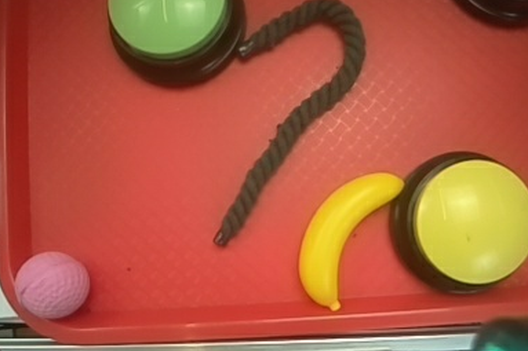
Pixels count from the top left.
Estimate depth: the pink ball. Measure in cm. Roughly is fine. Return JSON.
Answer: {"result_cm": 25}
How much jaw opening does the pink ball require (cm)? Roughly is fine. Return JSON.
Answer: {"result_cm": 4}
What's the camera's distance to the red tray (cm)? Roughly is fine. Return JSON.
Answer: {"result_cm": 29}
